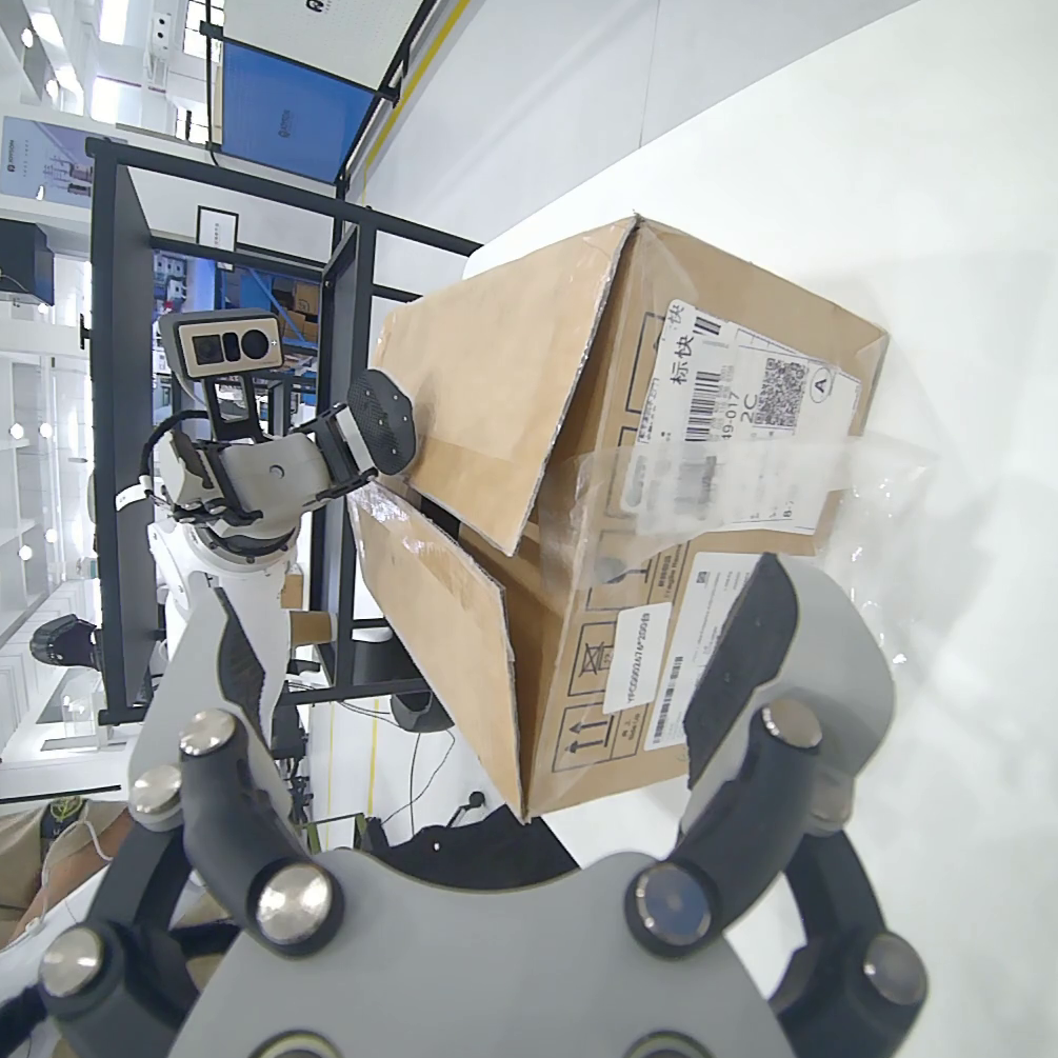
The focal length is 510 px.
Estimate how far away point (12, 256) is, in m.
2.47
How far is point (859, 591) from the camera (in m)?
0.26
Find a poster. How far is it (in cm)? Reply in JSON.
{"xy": [46, 162], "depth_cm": 246.0}
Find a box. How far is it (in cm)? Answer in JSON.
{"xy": [566, 672], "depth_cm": 21.0}
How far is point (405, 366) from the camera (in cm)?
33.9
